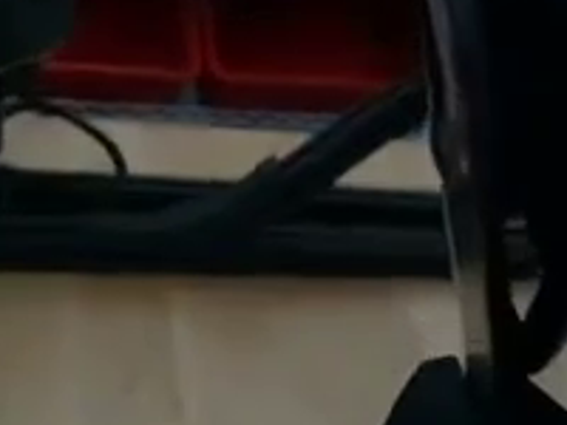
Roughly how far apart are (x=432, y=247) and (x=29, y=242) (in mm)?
225

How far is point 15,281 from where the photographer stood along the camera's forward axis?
0.480m

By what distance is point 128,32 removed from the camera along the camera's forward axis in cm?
184.3

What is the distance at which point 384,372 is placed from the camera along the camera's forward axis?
17.98 inches

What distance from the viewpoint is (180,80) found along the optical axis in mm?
1810

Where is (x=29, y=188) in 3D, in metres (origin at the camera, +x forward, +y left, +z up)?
(0.522, 0.136, 0.013)

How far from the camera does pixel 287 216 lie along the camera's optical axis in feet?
1.728

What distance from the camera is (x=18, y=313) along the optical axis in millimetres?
459

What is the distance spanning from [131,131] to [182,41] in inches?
50.00

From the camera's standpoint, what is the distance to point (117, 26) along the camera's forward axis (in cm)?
183.5

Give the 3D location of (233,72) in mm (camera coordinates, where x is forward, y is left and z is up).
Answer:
(1844, 91, 275)

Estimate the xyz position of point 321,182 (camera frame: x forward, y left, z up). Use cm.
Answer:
(50.5, -2.2, 1.6)

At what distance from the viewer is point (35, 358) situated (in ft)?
1.415

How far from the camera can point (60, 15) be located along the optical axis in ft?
1.474

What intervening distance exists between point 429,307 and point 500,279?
16.81 inches
